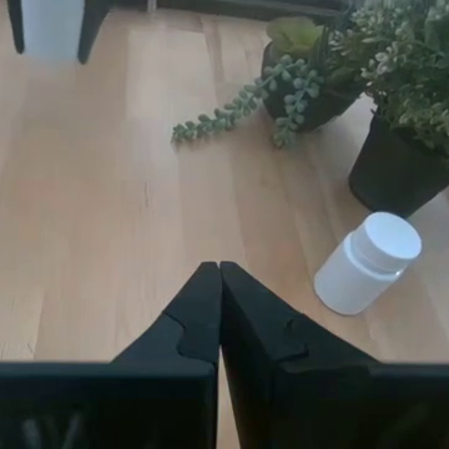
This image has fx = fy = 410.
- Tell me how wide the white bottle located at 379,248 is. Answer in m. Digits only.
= 0.038
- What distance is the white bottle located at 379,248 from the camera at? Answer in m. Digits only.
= 0.238
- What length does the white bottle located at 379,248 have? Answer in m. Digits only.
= 0.077
